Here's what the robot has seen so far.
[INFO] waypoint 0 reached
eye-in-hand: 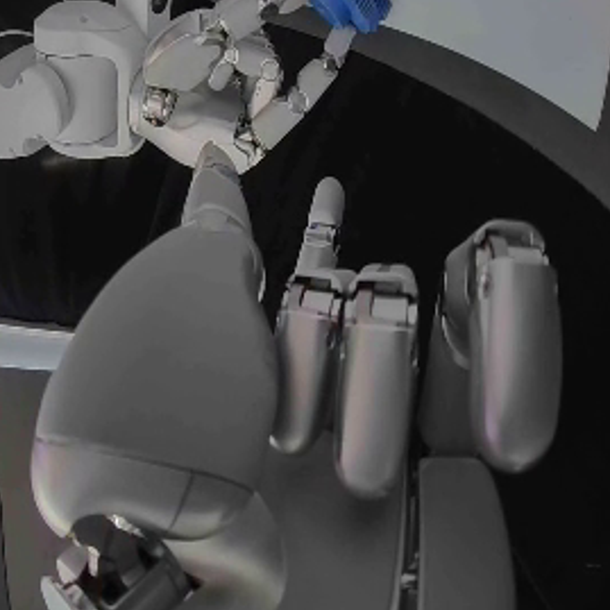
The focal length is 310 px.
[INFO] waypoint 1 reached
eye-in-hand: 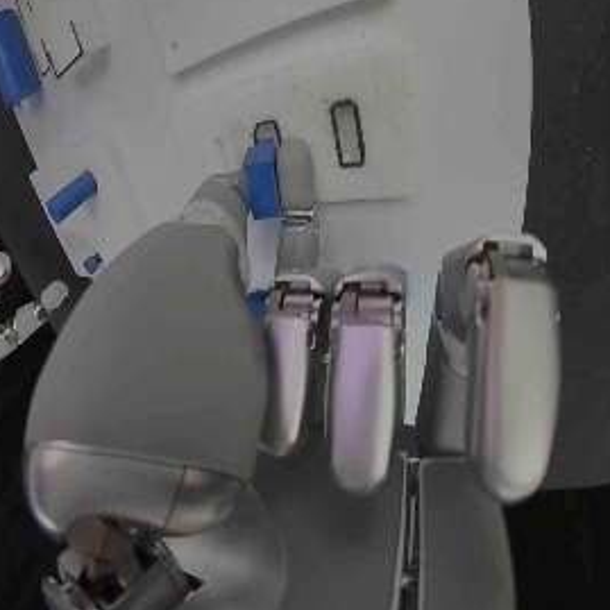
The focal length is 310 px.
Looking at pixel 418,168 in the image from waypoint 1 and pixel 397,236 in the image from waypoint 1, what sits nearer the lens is pixel 418,168 in the image from waypoint 1.
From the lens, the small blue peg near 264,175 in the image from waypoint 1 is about 0.123 m away.
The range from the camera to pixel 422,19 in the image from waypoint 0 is 0.173 m.
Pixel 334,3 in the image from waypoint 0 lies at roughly 0.159 m from the camera.
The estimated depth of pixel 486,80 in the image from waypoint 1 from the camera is 0.101 m.
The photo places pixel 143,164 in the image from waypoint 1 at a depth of 0.176 m.
